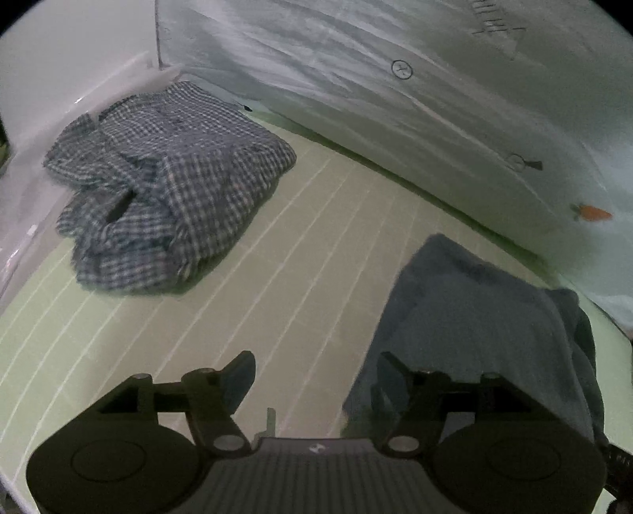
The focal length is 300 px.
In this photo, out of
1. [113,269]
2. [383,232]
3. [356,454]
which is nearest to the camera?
[356,454]

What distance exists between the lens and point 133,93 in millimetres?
373

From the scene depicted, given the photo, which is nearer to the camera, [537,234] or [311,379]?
[311,379]

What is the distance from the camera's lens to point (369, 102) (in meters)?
0.36

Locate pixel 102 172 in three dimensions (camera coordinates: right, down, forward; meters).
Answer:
(-0.254, -0.128, 0.258)

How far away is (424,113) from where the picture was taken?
0.34m

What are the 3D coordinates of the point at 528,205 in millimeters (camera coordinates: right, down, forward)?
(304, -116, 356)

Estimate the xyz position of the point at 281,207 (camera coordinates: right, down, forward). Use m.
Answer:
(-0.049, -0.089, 0.341)

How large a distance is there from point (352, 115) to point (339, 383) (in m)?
0.37

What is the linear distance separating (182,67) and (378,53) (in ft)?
1.46

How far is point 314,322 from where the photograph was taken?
0.895 ft

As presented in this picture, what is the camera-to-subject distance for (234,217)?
0.967 feet

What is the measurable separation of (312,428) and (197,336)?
12.3cm

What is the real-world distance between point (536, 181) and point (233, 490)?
453mm

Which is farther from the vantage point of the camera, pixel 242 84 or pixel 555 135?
pixel 242 84

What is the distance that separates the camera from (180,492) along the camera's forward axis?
0.135 ft

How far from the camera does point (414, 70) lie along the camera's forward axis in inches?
11.52

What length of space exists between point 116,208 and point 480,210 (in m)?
0.49

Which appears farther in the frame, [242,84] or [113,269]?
[242,84]

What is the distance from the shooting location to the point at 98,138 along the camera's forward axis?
0.30 metres

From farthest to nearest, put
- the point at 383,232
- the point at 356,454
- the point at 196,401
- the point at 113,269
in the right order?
1. the point at 383,232
2. the point at 113,269
3. the point at 196,401
4. the point at 356,454

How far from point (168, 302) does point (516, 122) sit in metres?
0.44

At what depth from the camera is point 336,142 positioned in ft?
1.48
